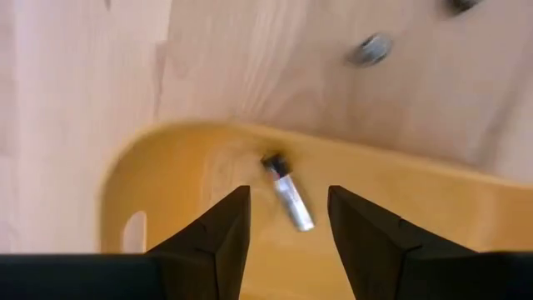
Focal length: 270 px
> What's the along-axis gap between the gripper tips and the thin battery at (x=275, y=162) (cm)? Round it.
The thin battery at (x=275, y=162): 6cm.
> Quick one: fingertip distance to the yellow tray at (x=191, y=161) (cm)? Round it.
Roughly 5cm.
